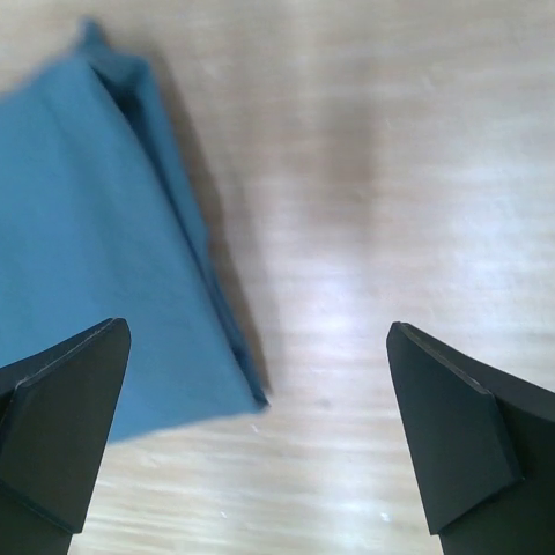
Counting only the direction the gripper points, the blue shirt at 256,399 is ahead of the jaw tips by 0.03 metres.
